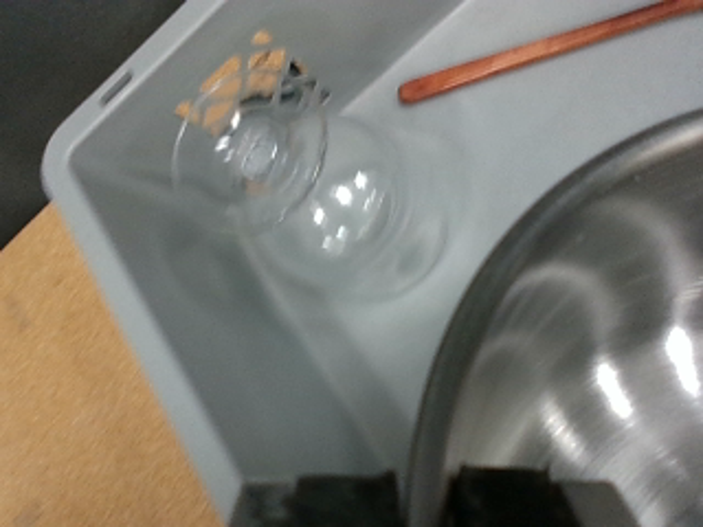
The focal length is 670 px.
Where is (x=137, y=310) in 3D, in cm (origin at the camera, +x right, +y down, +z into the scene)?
(-9.5, 2.0, 28.3)

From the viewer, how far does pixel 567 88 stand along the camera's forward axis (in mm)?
345

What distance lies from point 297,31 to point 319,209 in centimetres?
9.6

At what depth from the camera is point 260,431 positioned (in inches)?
11.22

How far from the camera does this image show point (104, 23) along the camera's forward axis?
44.7cm

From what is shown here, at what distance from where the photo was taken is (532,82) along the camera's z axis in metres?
0.353

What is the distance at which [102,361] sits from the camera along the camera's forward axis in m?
0.496

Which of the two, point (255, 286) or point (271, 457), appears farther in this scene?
point (255, 286)

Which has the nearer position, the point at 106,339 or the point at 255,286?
the point at 255,286

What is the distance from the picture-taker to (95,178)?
324 millimetres

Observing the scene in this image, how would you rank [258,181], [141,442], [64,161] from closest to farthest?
[258,181]
[64,161]
[141,442]

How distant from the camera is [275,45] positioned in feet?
1.076

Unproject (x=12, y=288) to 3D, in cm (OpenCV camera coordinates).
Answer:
(-28.2, 2.1, 54.5)

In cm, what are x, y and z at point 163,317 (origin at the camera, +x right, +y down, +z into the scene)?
(-8.5, 2.4, 28.8)

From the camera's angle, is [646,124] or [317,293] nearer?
[646,124]

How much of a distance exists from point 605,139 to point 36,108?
1.237 ft

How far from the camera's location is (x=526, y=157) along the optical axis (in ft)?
1.140

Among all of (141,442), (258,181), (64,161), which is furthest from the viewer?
(141,442)

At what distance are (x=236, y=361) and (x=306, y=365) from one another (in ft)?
0.203

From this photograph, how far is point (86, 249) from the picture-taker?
299 mm

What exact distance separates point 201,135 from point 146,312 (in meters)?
0.077

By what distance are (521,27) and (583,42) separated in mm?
37

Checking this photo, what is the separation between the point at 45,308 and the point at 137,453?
145 millimetres
